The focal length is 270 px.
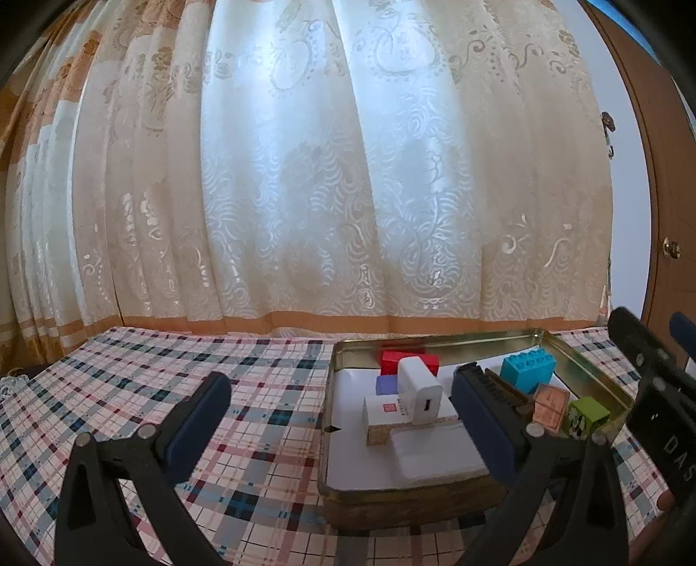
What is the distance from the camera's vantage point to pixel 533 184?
0.974 feet

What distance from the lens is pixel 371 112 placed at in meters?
0.307

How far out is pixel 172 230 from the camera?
0.380m

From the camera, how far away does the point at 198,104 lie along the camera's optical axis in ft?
1.002

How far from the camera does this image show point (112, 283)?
1.453ft

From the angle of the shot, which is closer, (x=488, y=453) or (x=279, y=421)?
(x=488, y=453)

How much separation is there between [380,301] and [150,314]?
46.5 cm

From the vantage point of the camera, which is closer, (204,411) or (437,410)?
(204,411)

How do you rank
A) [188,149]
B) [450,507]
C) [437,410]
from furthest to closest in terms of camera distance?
[188,149]
[437,410]
[450,507]

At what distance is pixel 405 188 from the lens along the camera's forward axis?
0.344m

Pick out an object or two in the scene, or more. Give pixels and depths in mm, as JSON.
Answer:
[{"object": "white box", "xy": [385, 414], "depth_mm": 204}, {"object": "glossy red brick", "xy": [390, 361], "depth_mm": 272}, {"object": "checked tablecloth", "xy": [174, 392], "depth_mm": 273}, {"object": "tin", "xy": [392, 492], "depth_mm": 111}, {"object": "pale patterned curtain", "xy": [348, 174], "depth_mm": 328}, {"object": "smooth white charger", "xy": [422, 392], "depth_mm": 180}]

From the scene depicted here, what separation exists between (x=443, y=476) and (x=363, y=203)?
1.059 feet

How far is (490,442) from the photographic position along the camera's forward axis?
67 mm

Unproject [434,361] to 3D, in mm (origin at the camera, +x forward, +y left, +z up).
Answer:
(267, -100, -68)

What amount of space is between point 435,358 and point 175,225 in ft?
1.440

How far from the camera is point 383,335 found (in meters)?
0.413

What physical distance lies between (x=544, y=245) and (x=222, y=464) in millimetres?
504

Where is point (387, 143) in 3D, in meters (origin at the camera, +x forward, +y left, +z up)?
(0.324, -0.066, 0.216)
